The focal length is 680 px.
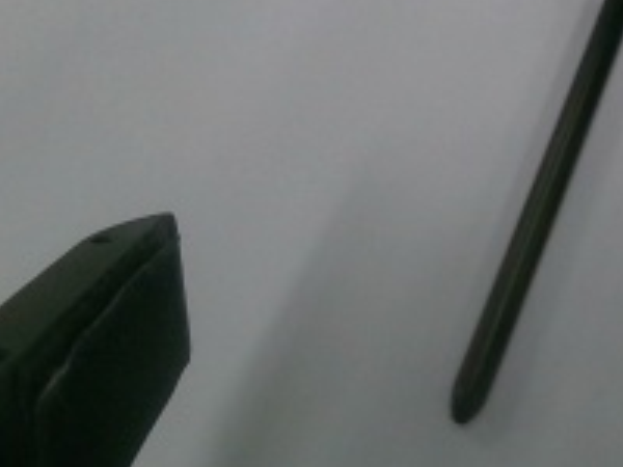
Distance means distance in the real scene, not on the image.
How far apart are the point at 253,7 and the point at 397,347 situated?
86mm

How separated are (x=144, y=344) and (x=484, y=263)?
81 millimetres

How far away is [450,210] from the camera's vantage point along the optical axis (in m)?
0.147

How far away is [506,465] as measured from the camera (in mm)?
135

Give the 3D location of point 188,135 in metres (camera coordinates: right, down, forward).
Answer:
(-0.027, -0.022, 0.158)

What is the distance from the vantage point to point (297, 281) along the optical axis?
0.486 feet

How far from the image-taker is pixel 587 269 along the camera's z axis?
0.140 m

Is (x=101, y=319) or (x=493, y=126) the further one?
(x=493, y=126)

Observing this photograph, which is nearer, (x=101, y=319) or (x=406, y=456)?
(x=101, y=319)

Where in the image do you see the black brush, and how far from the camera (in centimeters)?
(556, 163), 14.0 centimeters

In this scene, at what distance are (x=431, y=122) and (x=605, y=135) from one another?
40mm

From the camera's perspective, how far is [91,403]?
75 millimetres

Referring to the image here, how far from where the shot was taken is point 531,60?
151 mm

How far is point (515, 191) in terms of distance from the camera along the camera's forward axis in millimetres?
145

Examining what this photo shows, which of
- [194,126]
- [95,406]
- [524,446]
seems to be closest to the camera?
[95,406]

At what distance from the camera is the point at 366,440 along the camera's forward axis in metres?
0.140

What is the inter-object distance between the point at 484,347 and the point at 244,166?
6.6 cm

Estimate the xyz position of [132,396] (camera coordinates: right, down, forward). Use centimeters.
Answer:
(-2.1, 1.9, 8.5)
